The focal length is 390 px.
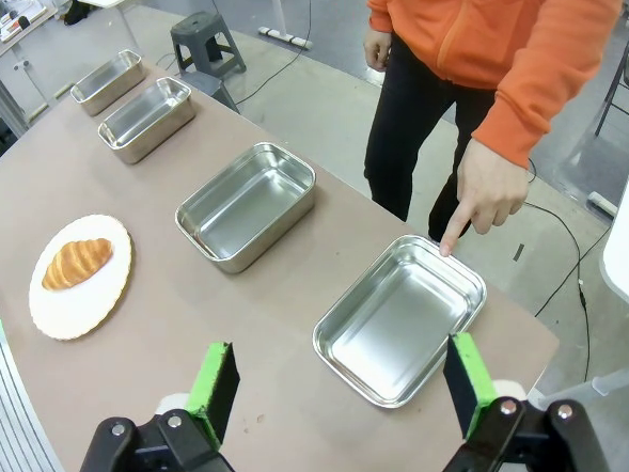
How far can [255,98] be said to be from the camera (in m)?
2.145

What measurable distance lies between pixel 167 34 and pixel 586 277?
136.57 inches

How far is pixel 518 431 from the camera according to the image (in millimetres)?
88

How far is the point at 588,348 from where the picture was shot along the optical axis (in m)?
1.144

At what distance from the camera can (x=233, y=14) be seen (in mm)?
2847

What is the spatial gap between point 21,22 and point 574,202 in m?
3.098

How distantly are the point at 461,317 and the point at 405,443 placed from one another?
6.45 inches

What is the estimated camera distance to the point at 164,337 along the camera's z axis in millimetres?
477

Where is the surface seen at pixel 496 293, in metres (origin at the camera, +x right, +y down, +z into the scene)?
(0.231, 0.072, 0.449)

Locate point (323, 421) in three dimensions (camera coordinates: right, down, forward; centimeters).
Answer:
(0.9, 20.9, 40.1)

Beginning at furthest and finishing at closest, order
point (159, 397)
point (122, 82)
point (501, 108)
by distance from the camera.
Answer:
point (122, 82) > point (159, 397) > point (501, 108)

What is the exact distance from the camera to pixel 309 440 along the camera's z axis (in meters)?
0.391

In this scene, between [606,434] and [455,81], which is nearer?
[455,81]

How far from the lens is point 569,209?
1.463 meters

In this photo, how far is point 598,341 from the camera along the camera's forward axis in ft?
3.765

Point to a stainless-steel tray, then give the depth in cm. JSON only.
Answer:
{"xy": [397, 317], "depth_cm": 45.1}

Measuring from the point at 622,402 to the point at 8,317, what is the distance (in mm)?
1819

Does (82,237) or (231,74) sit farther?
(231,74)
